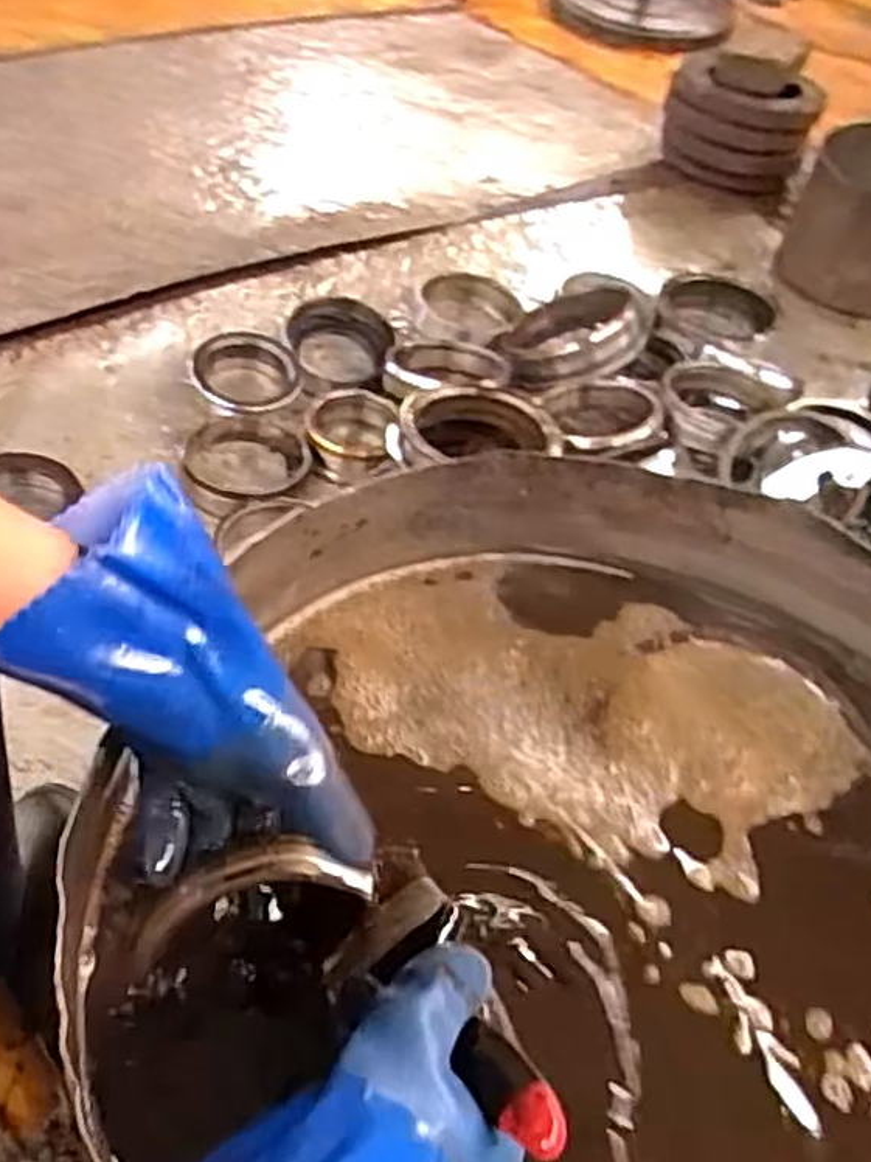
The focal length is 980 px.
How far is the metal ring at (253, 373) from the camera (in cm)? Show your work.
Endpoints: (190, 373), (302, 373)
Physical size ~ 13.4 cm
Apparent size = 302 - 190 = 112 px
Depth = focal length * physical size / apparent size = 980 * 13.4 / 112 = 117.2 cm
